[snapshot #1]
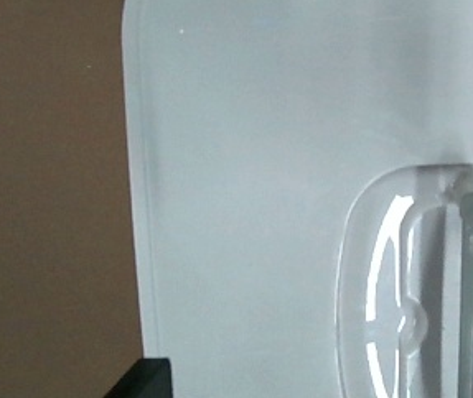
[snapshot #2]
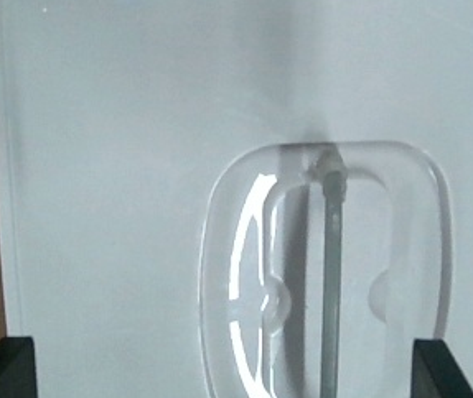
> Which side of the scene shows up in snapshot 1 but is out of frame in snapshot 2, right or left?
Left.
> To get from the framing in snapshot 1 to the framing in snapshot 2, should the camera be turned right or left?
Right.
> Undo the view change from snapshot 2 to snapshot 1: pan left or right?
Right.
